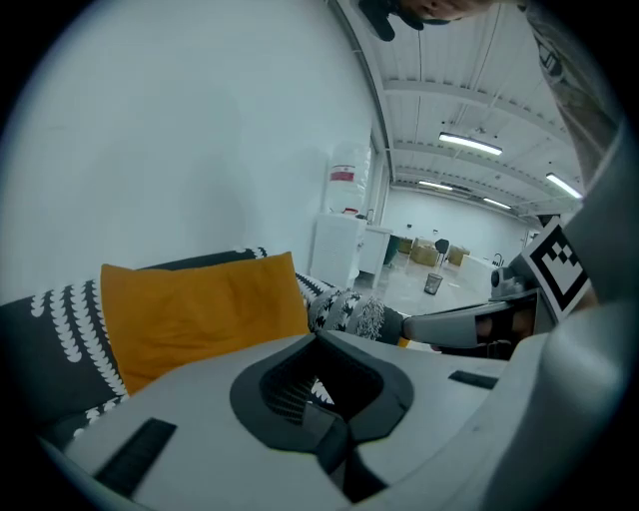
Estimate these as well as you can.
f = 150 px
### How do pixel 372,136 and pixel 290,297 compare, which is closer to the camera?
pixel 290,297

### How do pixel 286,255 and pixel 344,239 compare, which is closer to the camera?
pixel 286,255

### How do pixel 183,312 and pixel 210,139 compare, which is closer to the camera?
pixel 183,312

### the depth at pixel 456,216 in inches?
179.6 in

### How far is it from pixel 210,139 over to pixel 286,255 in inches?
18.0 in

### Pixel 344,239 to pixel 183,312, how far in inches?
32.6 in

### Can you estimate how far pixel 290,297 is from pixel 456,216 in inches?
276.7 in

